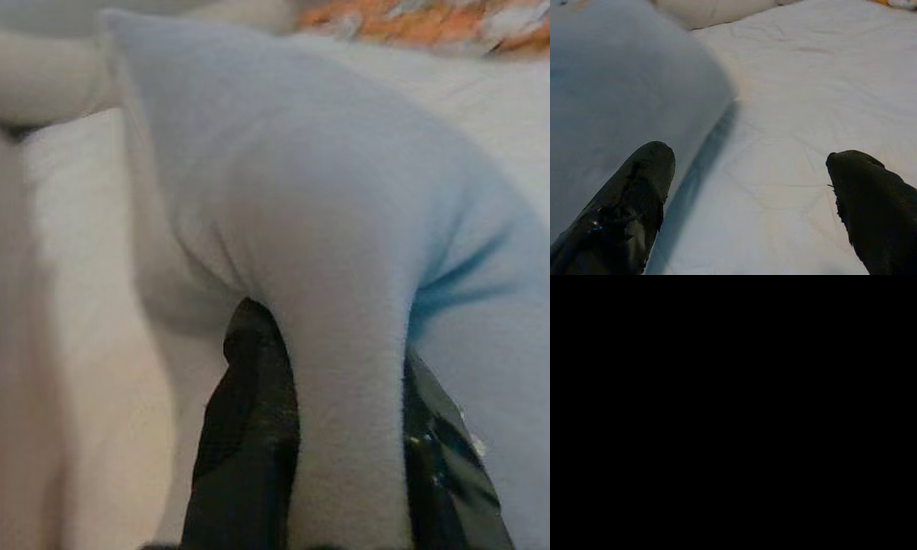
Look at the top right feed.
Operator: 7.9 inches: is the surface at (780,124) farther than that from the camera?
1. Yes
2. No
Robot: 1
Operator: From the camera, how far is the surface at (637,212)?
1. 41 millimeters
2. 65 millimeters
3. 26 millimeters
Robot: 2
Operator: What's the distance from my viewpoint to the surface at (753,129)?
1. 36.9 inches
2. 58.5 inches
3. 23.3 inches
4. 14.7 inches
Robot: 4
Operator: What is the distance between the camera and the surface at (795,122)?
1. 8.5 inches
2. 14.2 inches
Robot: 2
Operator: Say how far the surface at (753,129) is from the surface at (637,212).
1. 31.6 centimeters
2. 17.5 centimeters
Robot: 1
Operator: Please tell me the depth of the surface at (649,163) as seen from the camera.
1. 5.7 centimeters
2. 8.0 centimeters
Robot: 2
